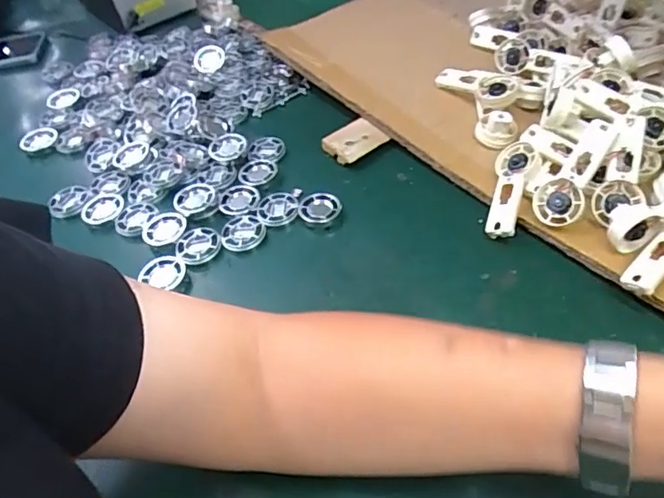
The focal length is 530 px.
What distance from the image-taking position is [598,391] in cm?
23.7

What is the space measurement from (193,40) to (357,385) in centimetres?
61.1

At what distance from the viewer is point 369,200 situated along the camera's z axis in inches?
20.32

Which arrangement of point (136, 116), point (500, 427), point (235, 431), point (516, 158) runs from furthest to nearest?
1. point (136, 116)
2. point (516, 158)
3. point (235, 431)
4. point (500, 427)

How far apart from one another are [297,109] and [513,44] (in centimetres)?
26.2

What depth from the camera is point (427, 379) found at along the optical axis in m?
0.271

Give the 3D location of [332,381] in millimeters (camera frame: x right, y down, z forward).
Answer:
(1, 69, 288)

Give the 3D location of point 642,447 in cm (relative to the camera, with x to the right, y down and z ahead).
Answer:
(13.4, 8.5, 22.8)

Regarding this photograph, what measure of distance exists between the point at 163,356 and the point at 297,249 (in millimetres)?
231

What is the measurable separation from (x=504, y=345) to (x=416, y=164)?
285mm

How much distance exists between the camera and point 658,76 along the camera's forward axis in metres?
0.514

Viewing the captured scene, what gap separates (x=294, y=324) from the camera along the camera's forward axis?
1.054 feet

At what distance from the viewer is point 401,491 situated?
340mm

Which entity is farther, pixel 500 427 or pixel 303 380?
pixel 303 380

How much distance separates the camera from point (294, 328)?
0.318 m

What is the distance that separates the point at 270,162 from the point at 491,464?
1.223 feet

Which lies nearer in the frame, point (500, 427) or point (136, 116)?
point (500, 427)

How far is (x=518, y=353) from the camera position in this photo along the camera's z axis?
0.874 feet

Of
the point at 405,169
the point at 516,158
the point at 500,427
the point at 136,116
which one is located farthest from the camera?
the point at 136,116

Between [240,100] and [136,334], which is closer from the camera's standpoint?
[136,334]

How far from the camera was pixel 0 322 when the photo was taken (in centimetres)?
22.0

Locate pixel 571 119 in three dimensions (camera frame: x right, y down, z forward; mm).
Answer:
(216, -117, 461)

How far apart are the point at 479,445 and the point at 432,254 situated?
22.4 centimetres
